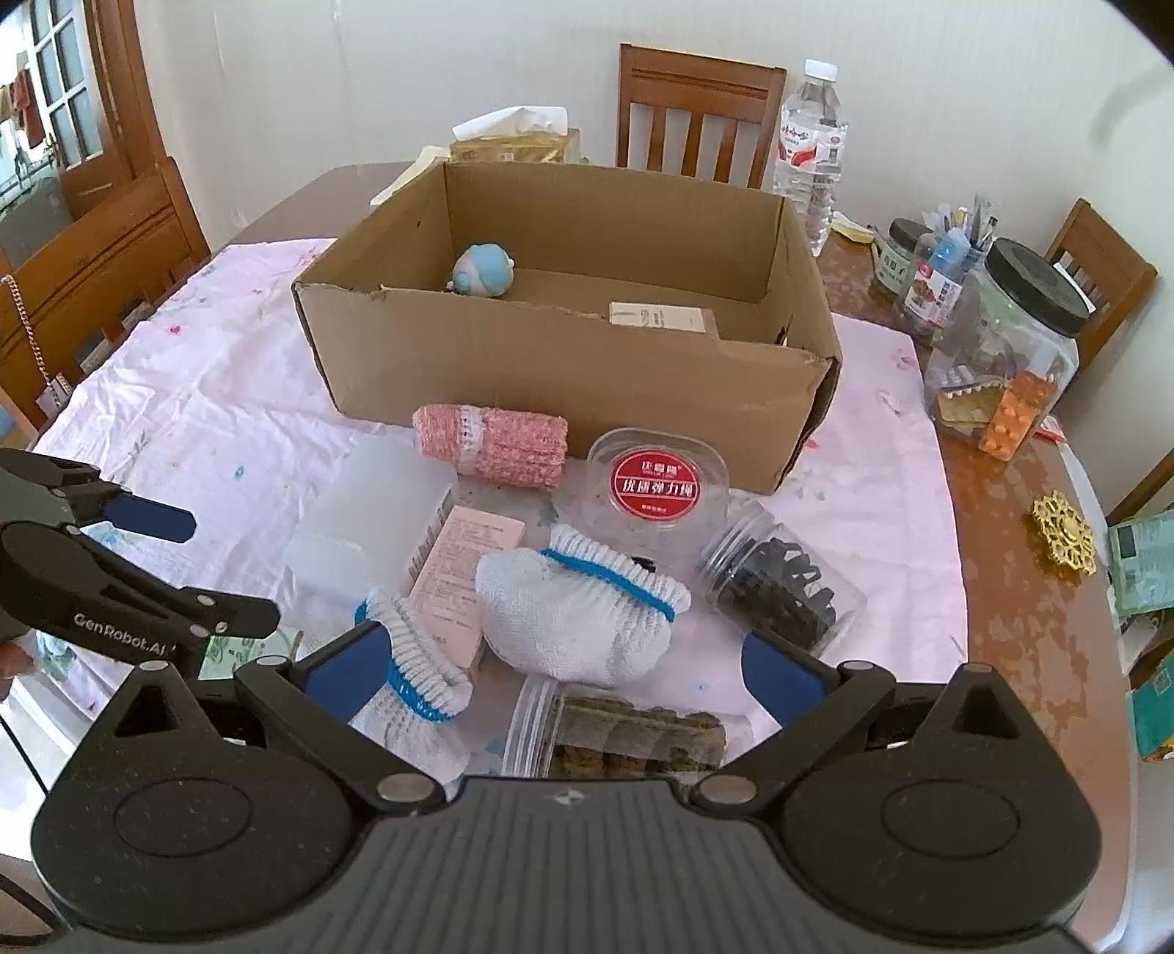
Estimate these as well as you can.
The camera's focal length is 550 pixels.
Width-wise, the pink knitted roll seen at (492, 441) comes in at 3.7 cm.
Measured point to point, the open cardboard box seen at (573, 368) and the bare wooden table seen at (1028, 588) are 33.4 cm apart.
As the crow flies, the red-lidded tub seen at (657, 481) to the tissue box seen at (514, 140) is 47.1 cm.
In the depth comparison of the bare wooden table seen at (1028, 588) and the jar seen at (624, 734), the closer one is the jar.
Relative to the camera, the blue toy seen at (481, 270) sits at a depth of 39.6 cm.
